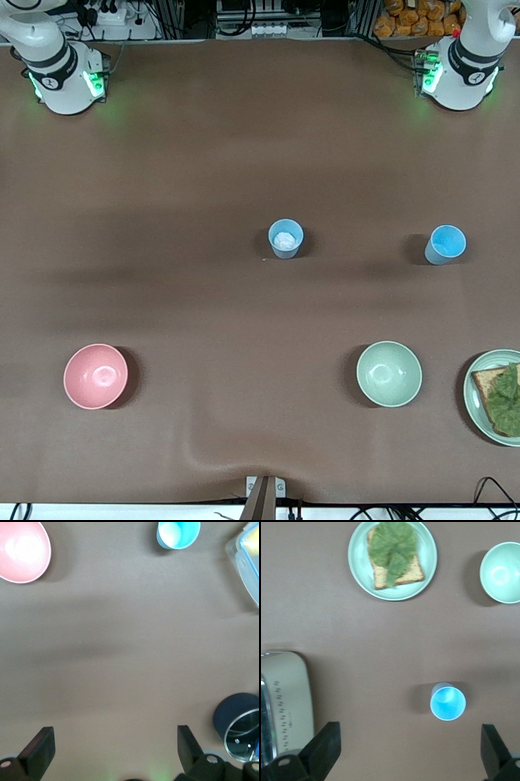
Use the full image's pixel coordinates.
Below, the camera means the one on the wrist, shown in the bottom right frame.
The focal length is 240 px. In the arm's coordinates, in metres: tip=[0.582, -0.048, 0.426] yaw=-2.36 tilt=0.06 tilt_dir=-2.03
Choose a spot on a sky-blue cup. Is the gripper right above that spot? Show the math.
Sky-blue cup: pixel (448, 702)
Spot straight below the gripper: (412, 659)
Offset right in the picture: about 0.087 m
Offset up in the picture: about -0.106 m
Picture right, in the arm's axes = (cos(yaw), sin(yaw)) = (cos(-2.36), sin(-2.36)) = (-0.710, -0.704)
Picture up, in the arm's axes = (-sin(yaw), cos(yaw)) = (0.704, -0.710)
Move = offset right * picture right + offset up * picture up = 0.087 * (-0.710, -0.704) + (-0.106) * (0.704, -0.710) = (-0.136, 0.014) m
New position = tip + move = (0.582, -0.048) + (-0.136, 0.014) = (0.446, -0.034) m
Distance to move = sqrt((-0.136)^2 + 0.014^2) = 0.137 m
Lined up (within 0.02 m)? 0.137 >= 0.02, so no
